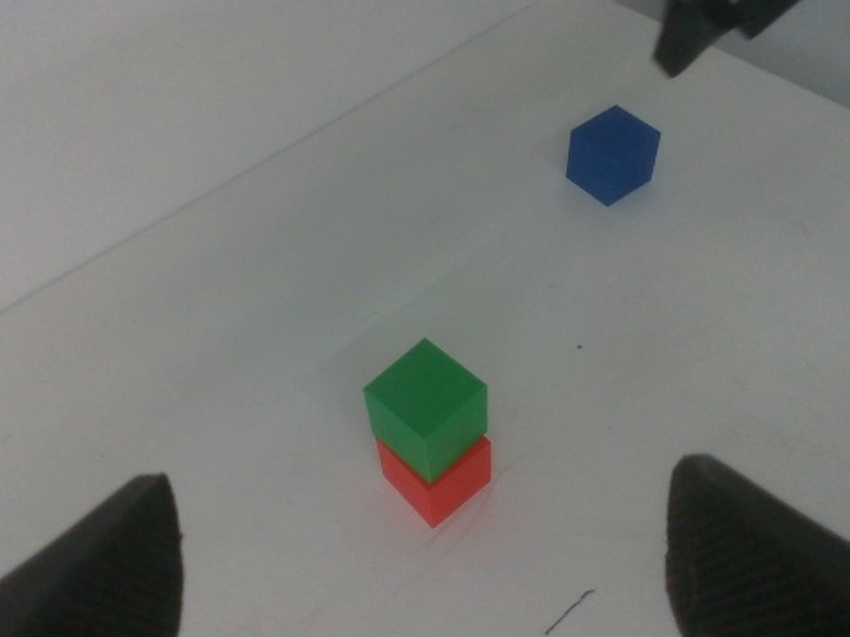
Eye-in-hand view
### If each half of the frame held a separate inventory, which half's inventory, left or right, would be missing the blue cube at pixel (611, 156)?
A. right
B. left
B. left

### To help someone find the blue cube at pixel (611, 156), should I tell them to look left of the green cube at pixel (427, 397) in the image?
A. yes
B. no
B. no

